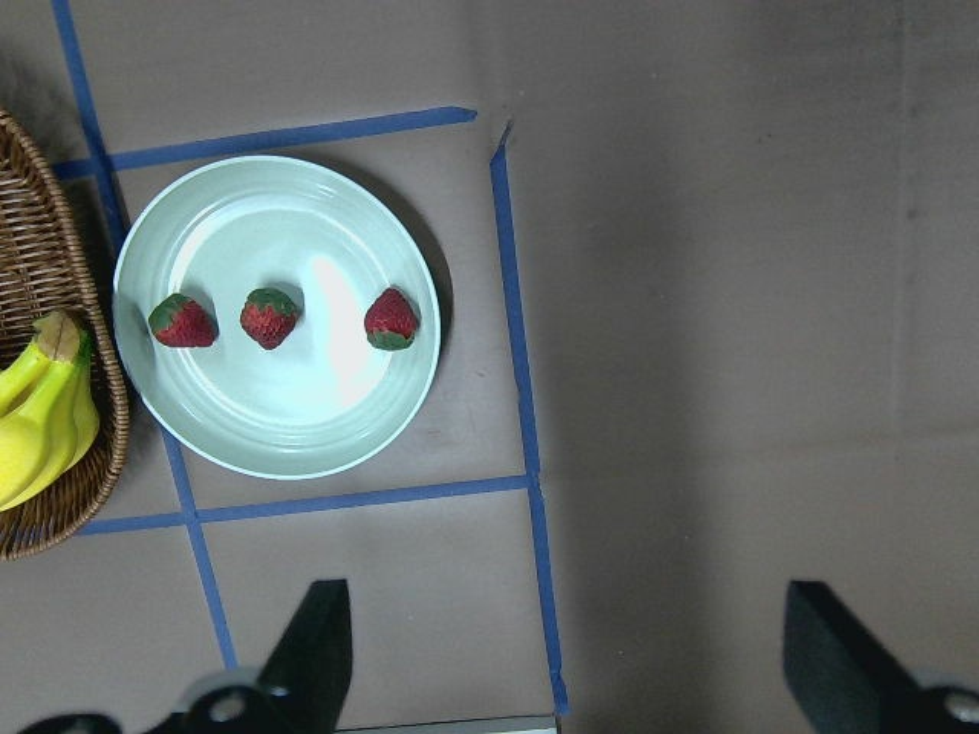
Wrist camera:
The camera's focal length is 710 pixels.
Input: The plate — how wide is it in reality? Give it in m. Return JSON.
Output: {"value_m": 0.196}
